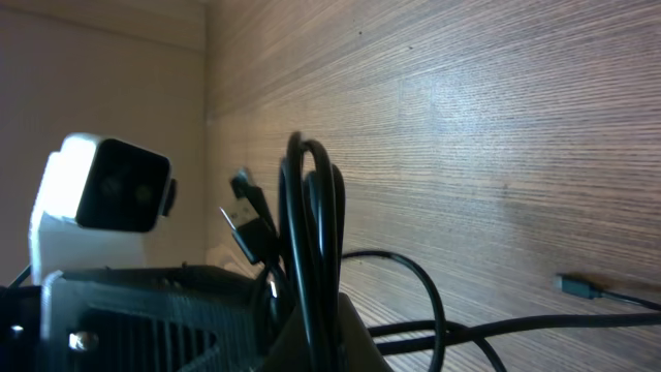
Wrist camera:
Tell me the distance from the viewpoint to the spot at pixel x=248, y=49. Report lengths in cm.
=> 58.5
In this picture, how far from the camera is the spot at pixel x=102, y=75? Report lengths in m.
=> 0.679
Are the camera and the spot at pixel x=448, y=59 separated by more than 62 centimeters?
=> No.
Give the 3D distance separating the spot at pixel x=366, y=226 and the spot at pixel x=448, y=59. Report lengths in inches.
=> 7.0
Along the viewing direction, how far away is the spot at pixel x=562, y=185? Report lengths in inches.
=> 8.1
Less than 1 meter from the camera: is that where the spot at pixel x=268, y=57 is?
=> Yes.
